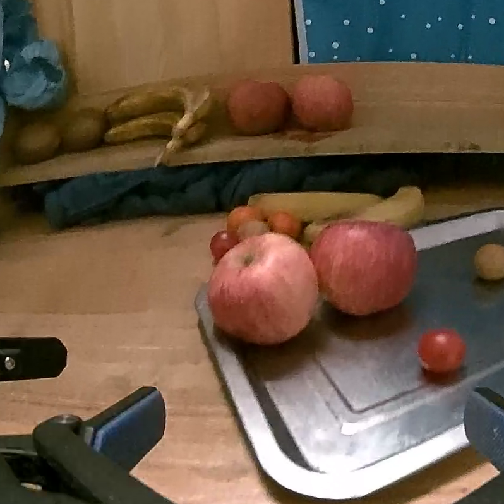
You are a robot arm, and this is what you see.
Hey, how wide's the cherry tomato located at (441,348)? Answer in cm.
2.6 centimetres
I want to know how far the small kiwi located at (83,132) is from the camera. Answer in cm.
49.3 centimetres
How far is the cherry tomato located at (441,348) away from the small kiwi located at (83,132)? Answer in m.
0.477 metres
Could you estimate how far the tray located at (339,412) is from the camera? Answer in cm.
22.4 centimetres
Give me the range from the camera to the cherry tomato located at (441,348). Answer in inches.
9.2 inches
